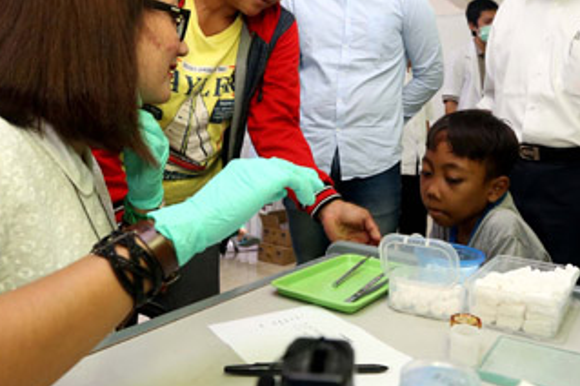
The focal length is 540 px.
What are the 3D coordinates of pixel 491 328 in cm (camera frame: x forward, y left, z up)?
(87, -33, -22)

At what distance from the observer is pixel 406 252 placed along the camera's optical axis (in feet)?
3.22

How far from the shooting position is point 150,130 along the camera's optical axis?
3.95ft

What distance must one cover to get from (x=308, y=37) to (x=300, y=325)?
150cm

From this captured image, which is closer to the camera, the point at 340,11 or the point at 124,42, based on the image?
the point at 124,42

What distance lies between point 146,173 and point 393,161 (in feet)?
4.03

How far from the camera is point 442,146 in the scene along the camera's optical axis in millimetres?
1531

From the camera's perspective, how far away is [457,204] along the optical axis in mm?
1503

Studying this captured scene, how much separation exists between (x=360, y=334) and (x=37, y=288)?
472 mm

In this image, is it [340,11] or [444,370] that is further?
[340,11]

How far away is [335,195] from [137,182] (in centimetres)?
45

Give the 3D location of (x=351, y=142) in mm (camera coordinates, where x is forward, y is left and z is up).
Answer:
(2101, -247, 198)

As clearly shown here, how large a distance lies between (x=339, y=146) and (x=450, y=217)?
68cm

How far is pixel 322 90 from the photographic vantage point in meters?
2.11

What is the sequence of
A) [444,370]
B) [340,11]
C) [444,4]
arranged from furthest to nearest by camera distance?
1. [444,4]
2. [340,11]
3. [444,370]

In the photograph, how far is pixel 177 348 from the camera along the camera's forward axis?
81 cm

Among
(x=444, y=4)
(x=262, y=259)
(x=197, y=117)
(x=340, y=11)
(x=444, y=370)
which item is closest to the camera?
(x=444, y=370)

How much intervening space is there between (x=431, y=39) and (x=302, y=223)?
39.3 inches

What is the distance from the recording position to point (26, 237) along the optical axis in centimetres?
73

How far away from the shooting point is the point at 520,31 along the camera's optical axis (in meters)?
1.63

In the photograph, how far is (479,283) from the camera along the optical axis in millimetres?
881

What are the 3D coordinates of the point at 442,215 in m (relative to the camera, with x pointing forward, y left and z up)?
(1.54, -0.44, -0.06)
